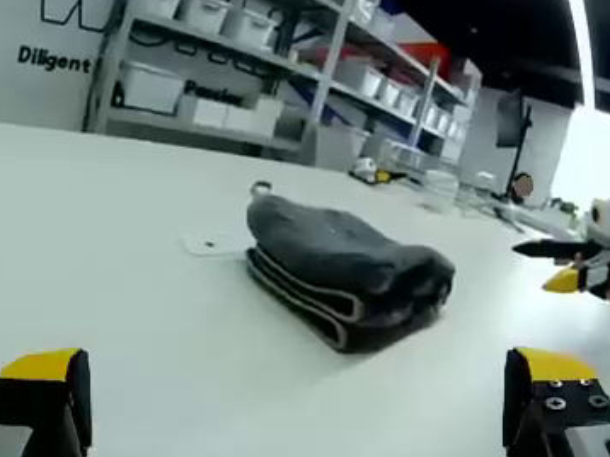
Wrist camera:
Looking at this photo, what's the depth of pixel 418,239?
71.6 centimeters

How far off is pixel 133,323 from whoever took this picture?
22.5 centimeters

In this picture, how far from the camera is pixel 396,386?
24.7 centimeters

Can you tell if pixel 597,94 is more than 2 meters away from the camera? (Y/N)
Y

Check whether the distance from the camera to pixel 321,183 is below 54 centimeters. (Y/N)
N

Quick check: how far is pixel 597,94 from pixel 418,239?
587.2 centimeters

